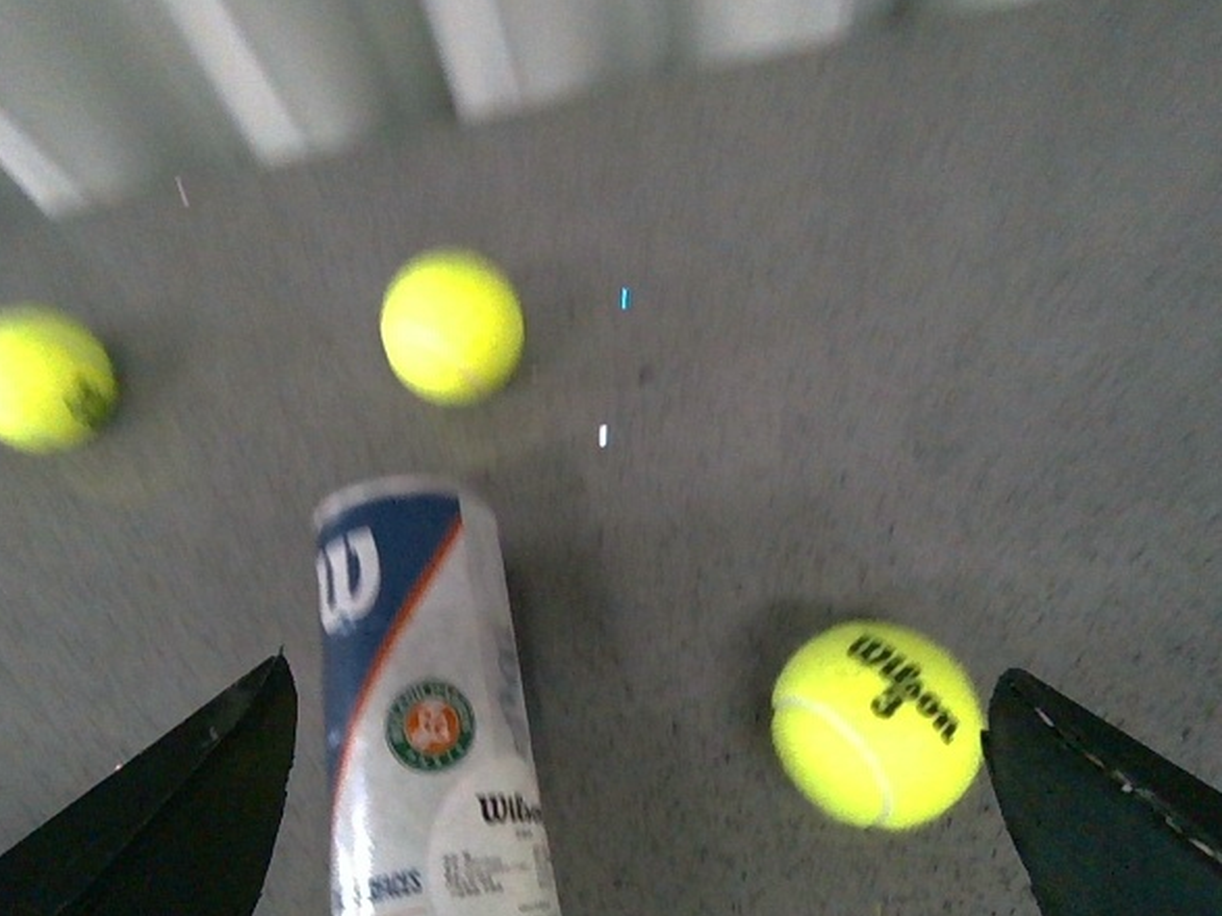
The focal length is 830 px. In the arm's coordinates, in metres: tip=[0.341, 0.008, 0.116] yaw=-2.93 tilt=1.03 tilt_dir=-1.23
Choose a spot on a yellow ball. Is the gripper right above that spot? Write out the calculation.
Yellow ball: pixel (877, 715)
Where the gripper would land: (708, 863)
Error right in the image ~ 0.058 m
Error up in the image ~ 0.038 m
Image right, in the arm's axes = (cos(yaw), sin(yaw)) = (cos(-2.93), sin(-2.93)) = (-0.978, -0.210)
Image up, in the arm's axes = (-sin(yaw), cos(yaw)) = (0.210, -0.978)
Move = error right * image right + error up * image up = 0.058 * (-0.978, -0.210) + 0.038 * (0.210, -0.978) = (-0.049, -0.049) m
New position = tip + move = (0.341, 0.008) + (-0.049, -0.049) = (0.292, -0.041) m
Length of the move = sqrt((-0.049)**2 + (-0.049)**2) = 0.069 m
Lined up (within 0.02 m)? 0.069 >= 0.02, so no
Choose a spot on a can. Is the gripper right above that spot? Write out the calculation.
Can: pixel (442, 881)
Where the gripper would land: (708, 863)
Error right in the image ~ -0.080 m
Error up in the image ~ -0.010 m
Image right, in the arm's axes = (cos(yaw), sin(yaw)) = (cos(-2.93), sin(-2.93)) = (-0.978, -0.210)
Image up, in the arm's axes = (-sin(yaw), cos(yaw)) = (0.210, -0.978)
Move = error right * image right + error up * image up = -0.080 * (-0.978, -0.210) + (-0.010) * (0.210, -0.978) = (0.076, 0.027) m
New position = tip + move = (0.341, 0.008) + (0.076, 0.027) = (0.417, 0.035) m
Length of the move = sqrt(0.076**2 + 0.027**2) = 0.081 m
Lined up (within 0.02 m)? 0.081 >= 0.02, so no
